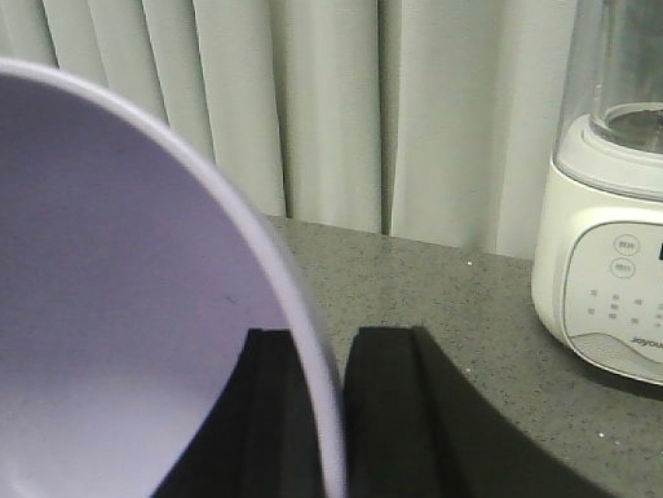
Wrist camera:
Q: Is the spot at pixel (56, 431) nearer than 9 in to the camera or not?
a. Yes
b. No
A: a.
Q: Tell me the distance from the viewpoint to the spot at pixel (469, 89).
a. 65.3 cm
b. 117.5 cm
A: a.
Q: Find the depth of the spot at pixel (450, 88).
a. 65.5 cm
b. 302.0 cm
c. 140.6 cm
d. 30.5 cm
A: a.
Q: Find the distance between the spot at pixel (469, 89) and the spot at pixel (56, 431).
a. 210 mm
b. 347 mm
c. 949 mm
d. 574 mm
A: d.
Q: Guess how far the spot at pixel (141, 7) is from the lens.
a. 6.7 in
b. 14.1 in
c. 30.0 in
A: c.
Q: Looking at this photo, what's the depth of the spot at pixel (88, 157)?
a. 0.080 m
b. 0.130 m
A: b.
